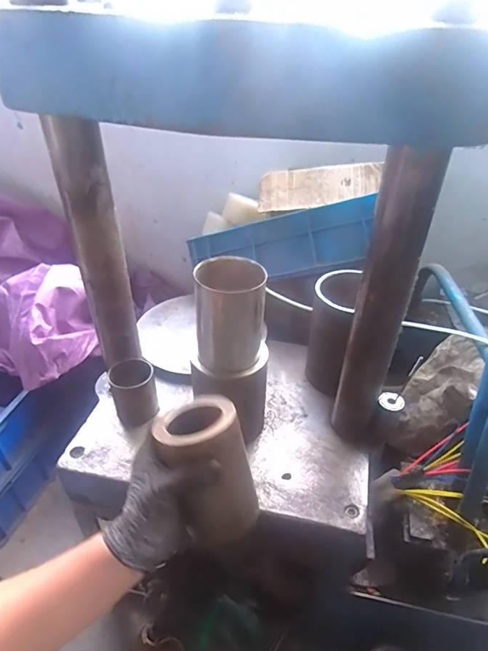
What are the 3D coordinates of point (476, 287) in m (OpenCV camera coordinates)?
(0.567, -0.092, 1.036)

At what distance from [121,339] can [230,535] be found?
14.62 inches

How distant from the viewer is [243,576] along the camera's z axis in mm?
822

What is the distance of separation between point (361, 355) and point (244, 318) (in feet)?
0.575

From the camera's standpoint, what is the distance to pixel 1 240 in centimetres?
120.6

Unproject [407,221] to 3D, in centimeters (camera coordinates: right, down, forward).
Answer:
(18.1, -11.4, 47.6)

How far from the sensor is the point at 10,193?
121.3 cm

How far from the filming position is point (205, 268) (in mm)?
578

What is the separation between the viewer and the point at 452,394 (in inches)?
29.70

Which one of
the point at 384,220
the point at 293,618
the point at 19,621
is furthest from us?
the point at 293,618

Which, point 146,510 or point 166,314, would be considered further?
point 166,314

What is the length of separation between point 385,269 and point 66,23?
1.308 feet

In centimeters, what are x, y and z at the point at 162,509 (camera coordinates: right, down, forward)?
(-7.7, 17.4, 39.6)

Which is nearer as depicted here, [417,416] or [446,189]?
[417,416]

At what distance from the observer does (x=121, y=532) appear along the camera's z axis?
0.407 m

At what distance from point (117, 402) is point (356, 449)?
0.398m

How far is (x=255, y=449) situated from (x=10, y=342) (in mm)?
618

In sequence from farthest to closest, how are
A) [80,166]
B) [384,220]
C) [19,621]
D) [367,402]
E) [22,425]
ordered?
[22,425]
[367,402]
[80,166]
[384,220]
[19,621]

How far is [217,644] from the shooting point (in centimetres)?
77.5

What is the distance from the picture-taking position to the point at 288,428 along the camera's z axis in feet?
2.287

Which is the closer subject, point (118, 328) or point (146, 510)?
point (146, 510)

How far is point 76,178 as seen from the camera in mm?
545

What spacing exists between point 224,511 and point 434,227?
898 mm
